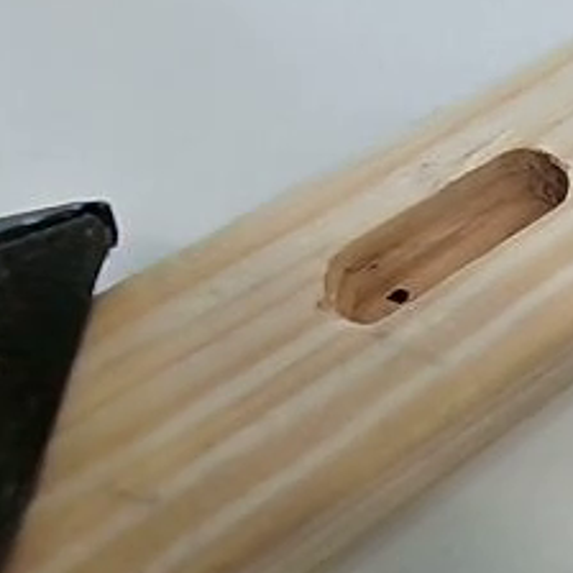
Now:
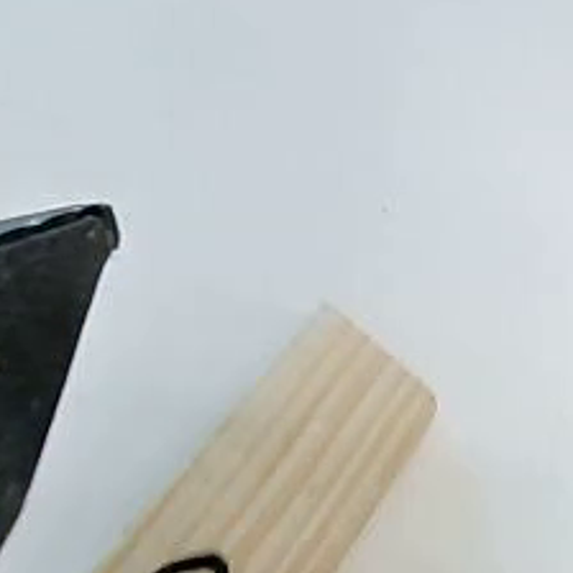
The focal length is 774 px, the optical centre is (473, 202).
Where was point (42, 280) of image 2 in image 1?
on the gripper
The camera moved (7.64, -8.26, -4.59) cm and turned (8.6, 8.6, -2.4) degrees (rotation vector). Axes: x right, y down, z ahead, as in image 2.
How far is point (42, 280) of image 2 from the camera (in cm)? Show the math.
Same point in image 1: it moves with the camera, so can't triangulate
Estimated depth ~ 8.3 cm
